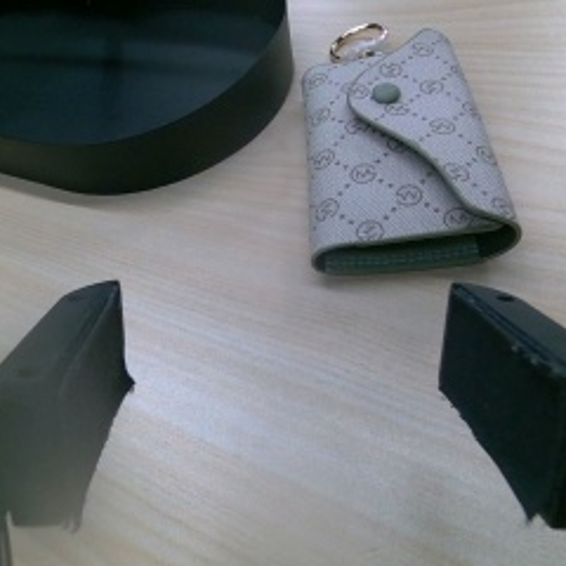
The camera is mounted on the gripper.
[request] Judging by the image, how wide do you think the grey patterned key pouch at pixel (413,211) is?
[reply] Around 6.3 centimeters.
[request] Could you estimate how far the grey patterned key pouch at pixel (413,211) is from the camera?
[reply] Around 16.5 centimeters.
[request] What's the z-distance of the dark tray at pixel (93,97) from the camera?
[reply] Around 27.8 centimeters.
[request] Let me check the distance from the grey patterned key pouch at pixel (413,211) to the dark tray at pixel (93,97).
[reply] Around 19.2 centimeters.
